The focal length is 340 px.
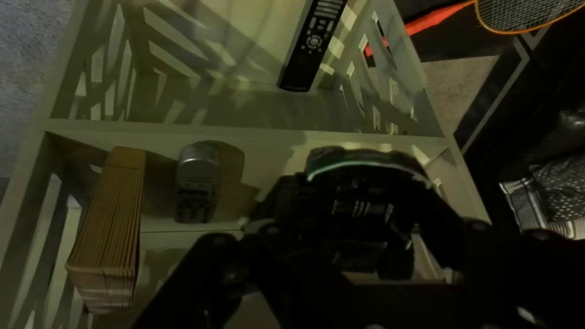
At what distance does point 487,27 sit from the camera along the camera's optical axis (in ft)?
2.396

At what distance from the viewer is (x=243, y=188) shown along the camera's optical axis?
0.390 m

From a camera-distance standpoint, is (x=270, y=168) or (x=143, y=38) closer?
(x=270, y=168)

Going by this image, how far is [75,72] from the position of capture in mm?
330

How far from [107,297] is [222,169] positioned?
16.1cm

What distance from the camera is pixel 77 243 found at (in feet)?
0.806

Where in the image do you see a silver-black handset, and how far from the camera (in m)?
(197, 183), 0.322 m

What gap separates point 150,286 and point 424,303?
42.0cm

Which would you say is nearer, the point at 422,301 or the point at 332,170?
the point at 422,301

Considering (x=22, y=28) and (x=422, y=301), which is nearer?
(x=422, y=301)

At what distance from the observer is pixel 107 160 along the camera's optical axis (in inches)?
11.38

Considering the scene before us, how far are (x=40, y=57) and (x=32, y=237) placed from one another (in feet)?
3.758

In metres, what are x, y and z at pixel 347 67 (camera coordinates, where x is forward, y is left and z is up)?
(0.635, -0.100, 0.189)

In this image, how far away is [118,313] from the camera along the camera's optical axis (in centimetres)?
40.4

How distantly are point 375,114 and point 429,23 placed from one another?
29.2cm

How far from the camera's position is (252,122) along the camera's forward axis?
0.630 metres

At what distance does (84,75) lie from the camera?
35.7cm

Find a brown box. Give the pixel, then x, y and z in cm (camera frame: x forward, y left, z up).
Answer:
(107, 228), at (25.9, 14.5, -4.8)

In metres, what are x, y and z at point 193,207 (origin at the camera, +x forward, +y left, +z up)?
(0.373, 0.113, -0.046)

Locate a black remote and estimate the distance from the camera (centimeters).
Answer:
(315, 43), 59.0 centimeters
